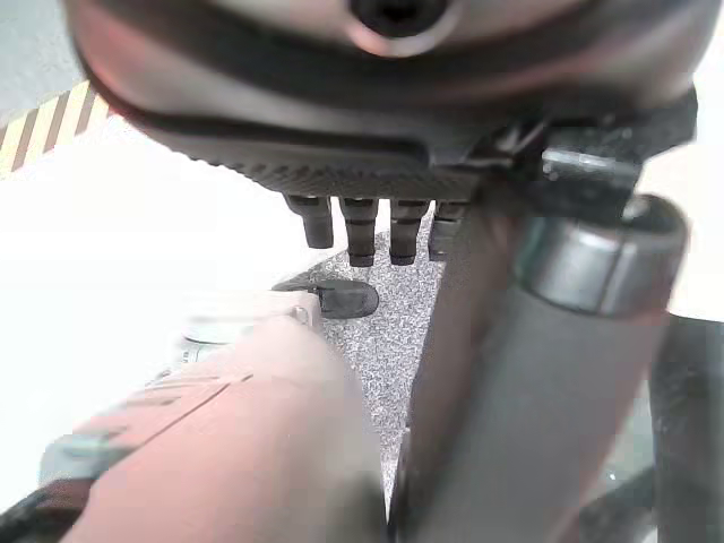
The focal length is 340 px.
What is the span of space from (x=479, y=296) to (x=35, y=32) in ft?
2.78

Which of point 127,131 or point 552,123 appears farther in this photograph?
point 127,131

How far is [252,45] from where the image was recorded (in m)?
0.05

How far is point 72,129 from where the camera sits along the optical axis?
54.1cm

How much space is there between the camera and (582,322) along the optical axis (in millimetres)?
47

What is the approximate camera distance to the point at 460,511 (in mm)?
63

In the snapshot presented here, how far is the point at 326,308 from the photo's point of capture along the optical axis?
0.57 metres

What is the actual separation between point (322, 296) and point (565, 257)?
0.53 m

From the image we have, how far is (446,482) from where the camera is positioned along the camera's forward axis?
6.3 centimetres

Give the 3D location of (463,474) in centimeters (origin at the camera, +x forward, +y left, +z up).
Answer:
(6.0, -1.5, -3.3)

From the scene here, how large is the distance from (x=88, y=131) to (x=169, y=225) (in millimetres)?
189

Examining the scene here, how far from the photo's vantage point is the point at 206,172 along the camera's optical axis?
0.57 meters

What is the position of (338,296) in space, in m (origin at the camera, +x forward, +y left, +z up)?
(0.571, 0.068, -0.022)

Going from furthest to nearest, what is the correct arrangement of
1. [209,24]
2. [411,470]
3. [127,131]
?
[127,131]
[411,470]
[209,24]

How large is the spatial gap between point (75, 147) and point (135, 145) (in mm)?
92

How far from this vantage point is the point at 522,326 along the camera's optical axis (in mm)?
51

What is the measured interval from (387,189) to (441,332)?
33mm

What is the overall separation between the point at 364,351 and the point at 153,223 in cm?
41.2

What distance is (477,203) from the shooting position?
0.199 ft

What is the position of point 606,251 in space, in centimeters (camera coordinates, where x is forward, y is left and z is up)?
(4.4, -2.9, 0.4)

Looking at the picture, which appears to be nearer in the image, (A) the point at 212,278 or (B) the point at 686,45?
(B) the point at 686,45

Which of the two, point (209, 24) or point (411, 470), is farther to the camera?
point (411, 470)

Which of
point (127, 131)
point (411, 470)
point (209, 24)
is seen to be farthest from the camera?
point (127, 131)
